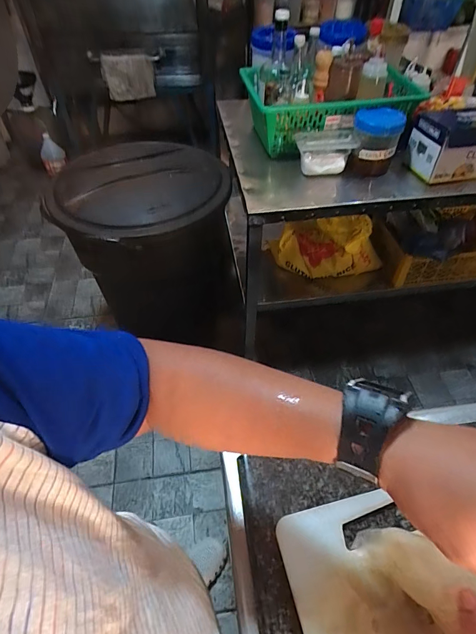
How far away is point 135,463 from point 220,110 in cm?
147.1

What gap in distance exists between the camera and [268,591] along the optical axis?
0.379m

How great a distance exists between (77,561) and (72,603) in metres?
0.022

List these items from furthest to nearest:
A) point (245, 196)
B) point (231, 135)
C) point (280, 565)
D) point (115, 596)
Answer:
point (231, 135) → point (245, 196) → point (280, 565) → point (115, 596)

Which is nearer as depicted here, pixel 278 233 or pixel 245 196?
pixel 245 196

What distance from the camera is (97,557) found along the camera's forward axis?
234 millimetres

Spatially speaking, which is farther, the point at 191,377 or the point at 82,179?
the point at 82,179

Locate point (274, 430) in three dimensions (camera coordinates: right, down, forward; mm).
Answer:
(26, 81, 264)

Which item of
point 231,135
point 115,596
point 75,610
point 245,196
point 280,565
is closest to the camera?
point 75,610

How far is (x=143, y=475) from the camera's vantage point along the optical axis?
4.281ft

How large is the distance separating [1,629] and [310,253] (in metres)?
1.341

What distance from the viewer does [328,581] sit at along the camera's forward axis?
37.6 centimetres

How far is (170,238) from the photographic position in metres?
1.011

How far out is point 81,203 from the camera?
1.094 m

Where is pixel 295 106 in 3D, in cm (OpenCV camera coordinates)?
(16.2, -59.9, 104.5)

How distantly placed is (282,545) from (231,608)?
0.869 meters

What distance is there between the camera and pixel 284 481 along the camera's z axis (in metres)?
0.451

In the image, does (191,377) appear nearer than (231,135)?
Yes

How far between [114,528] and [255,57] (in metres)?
1.410

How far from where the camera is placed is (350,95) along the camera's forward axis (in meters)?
1.094

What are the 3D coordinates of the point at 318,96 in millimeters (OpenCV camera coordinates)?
(230, -629, 1048)

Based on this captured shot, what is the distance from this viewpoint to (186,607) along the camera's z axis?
0.317 meters

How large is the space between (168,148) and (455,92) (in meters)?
0.965
